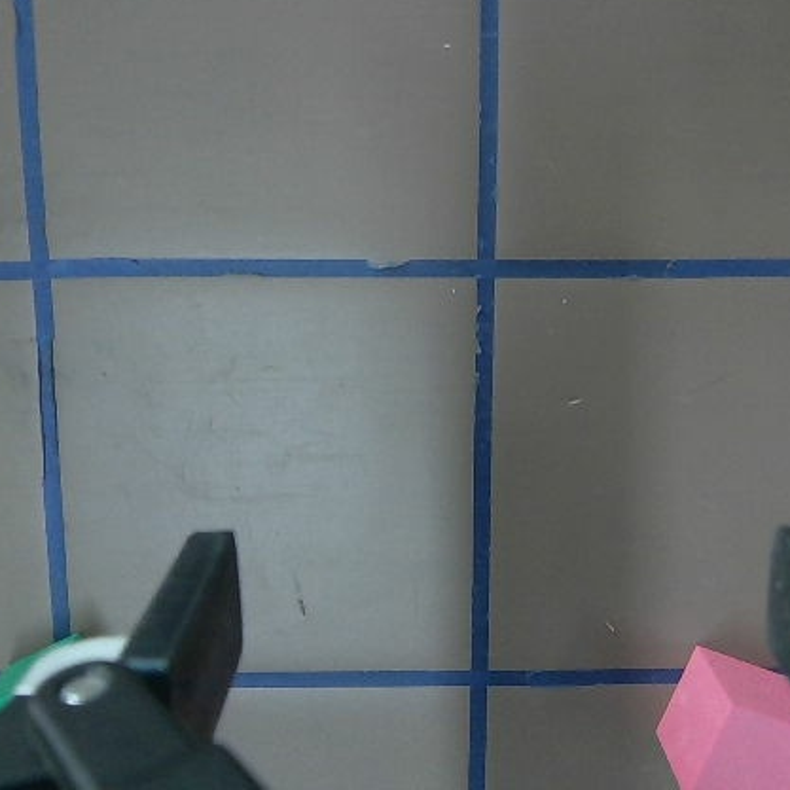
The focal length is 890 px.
### Along the gripper's pointing direction, would the pink cube lie beyond a 20 inches advance?
No.

### alignment move for the pink cube?
Right by 5.3 inches; down by 8.6 inches.

